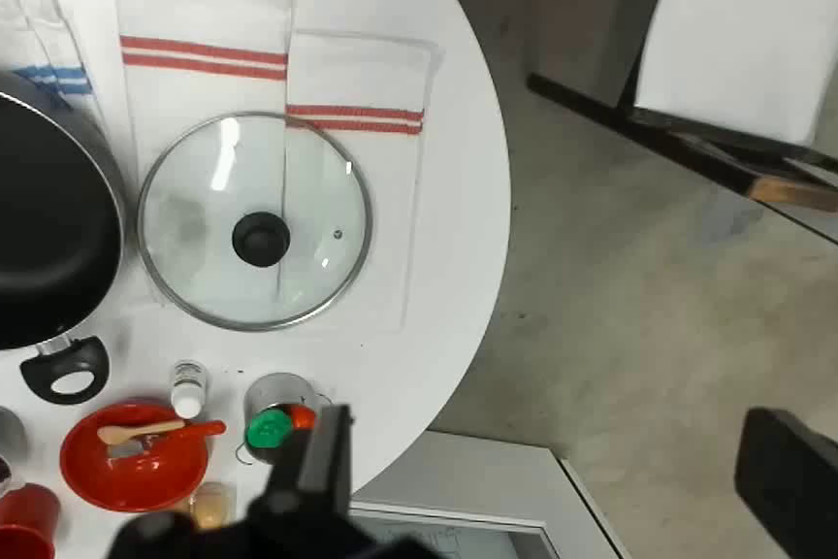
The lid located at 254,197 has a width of twenty-four centimetres.
